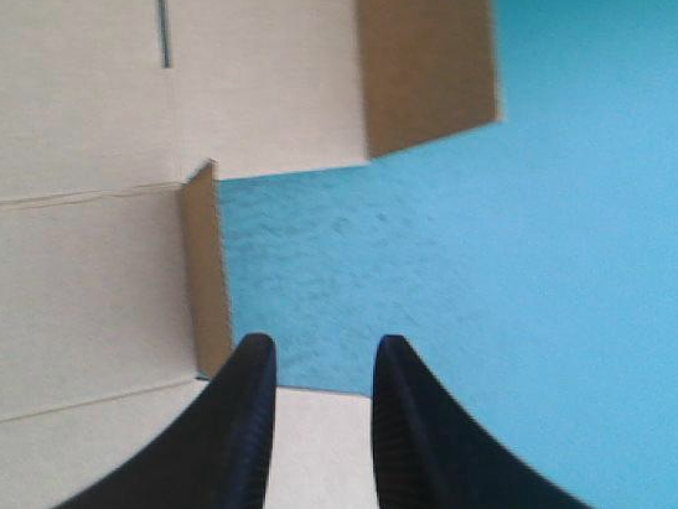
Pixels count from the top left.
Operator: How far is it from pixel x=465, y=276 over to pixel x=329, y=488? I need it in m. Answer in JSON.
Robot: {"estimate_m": 0.136}
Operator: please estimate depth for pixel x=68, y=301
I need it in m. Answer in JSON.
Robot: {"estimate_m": 0.290}
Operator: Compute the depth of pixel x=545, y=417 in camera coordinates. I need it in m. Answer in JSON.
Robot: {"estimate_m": 0.369}
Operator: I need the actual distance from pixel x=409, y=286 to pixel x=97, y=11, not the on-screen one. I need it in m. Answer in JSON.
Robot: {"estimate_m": 0.215}
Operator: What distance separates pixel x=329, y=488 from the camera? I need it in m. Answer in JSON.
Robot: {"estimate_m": 0.331}
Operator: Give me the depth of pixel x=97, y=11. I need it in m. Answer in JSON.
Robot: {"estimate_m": 0.293}
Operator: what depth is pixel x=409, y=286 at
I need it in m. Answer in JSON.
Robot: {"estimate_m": 0.342}
